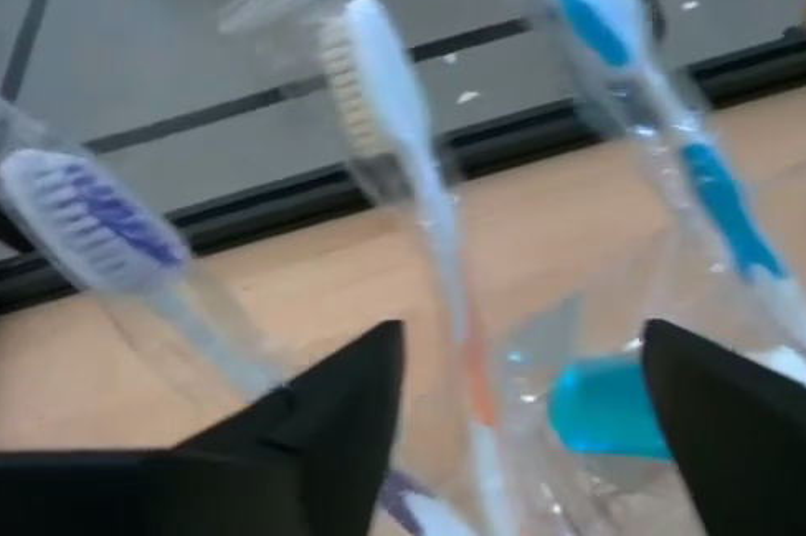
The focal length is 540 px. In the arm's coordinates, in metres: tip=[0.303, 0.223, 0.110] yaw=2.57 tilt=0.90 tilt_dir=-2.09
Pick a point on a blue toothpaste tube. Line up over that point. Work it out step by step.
Blue toothpaste tube: at (608, 404)
Spot straight below the gripper: (520, 450)
Gap right in the image ≈ 0.028 m
Gap up in the image ≈ 0.004 m
Image right, in the arm's axes = (cos(yaw), sin(yaw)) = (cos(2.57), sin(2.57)) = (-0.841, 0.541)
Image up, in the arm's axes = (-sin(yaw), cos(yaw)) = (-0.541, -0.841)
Move = gap right × image right + gap up × image up = 0.028 × (-0.841, 0.541) + 0.004 × (-0.541, -0.841) = (-0.026, 0.012) m
New position = tip + move = (0.303, 0.223) + (-0.026, 0.012) = (0.277, 0.235) m
Length of the move = √((-0.026)² + 0.012²) = 0.029 m
Already lined up (within 0.02 m)? 0.029 ≥ 0.02, so no
